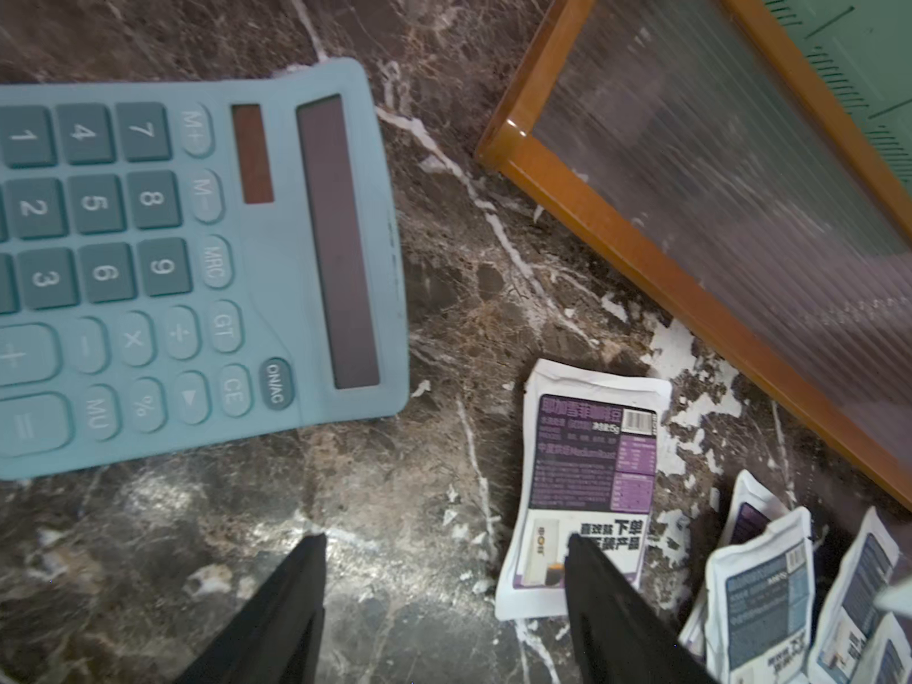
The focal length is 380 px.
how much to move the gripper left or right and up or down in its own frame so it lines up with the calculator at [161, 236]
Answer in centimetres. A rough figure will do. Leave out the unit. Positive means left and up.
10, 6
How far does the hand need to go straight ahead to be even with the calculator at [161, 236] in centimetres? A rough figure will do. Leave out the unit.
7
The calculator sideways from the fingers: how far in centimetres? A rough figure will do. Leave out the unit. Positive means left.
10
